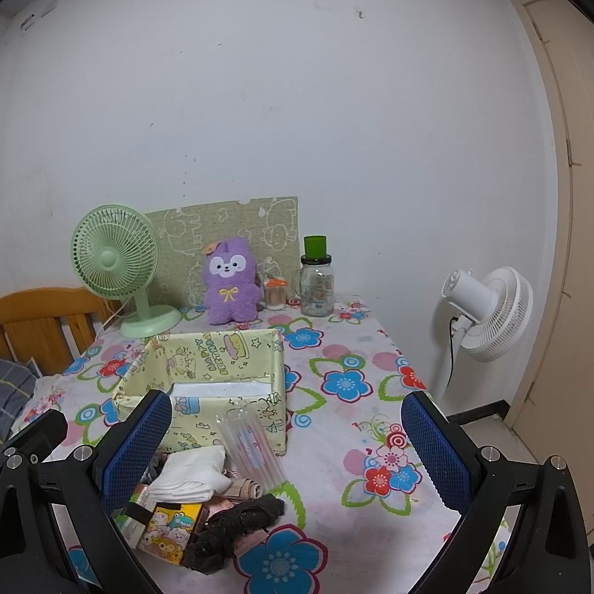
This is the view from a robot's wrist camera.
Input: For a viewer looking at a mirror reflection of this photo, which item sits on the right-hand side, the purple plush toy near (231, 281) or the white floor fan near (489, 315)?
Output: the purple plush toy
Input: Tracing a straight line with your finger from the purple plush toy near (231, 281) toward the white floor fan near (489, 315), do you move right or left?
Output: right
